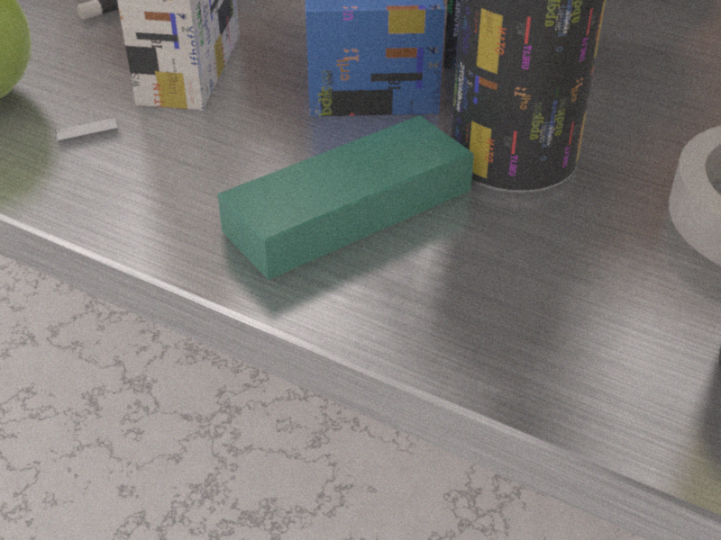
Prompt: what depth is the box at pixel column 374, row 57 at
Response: Around 52.4 centimeters

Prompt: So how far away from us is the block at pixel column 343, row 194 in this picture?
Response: Around 45.2 centimeters

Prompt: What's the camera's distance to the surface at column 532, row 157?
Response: Around 47.4 centimeters

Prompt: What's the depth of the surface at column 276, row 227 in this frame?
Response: Around 43.4 centimeters

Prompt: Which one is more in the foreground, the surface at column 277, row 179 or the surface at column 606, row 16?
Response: The surface at column 277, row 179

